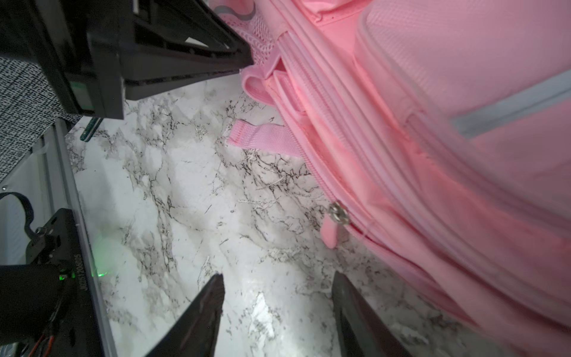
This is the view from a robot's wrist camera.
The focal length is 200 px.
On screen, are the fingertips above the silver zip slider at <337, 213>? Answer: no
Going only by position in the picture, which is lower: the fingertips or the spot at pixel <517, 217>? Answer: the fingertips
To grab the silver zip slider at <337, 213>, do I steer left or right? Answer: right
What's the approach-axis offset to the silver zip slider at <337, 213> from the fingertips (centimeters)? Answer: 3 centimeters
